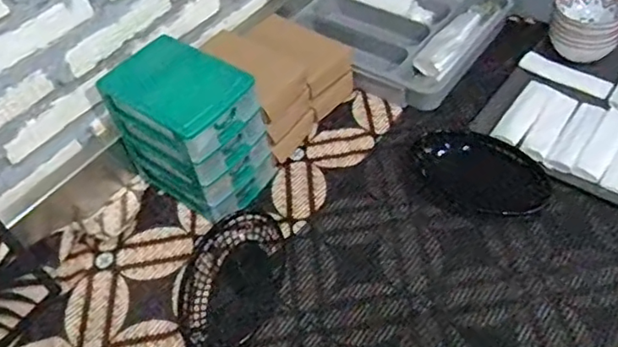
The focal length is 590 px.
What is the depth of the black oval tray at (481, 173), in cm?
87.6
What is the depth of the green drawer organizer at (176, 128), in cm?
86.7
